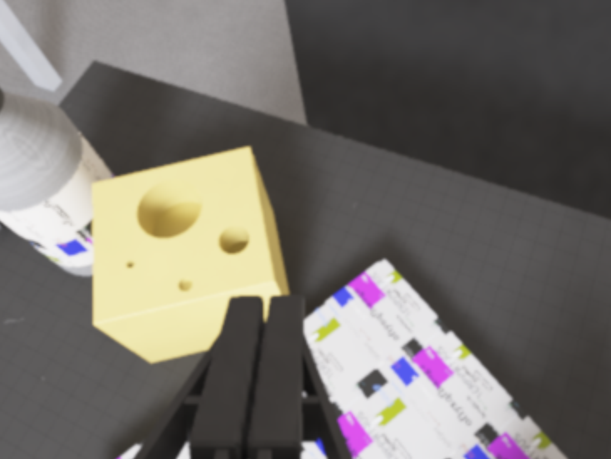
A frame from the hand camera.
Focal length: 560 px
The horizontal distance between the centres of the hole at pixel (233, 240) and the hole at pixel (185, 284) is 3 cm.
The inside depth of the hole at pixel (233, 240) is 2 cm.
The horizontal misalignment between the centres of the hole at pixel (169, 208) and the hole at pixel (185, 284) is 4 cm.
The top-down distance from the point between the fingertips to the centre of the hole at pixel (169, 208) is 13 cm.
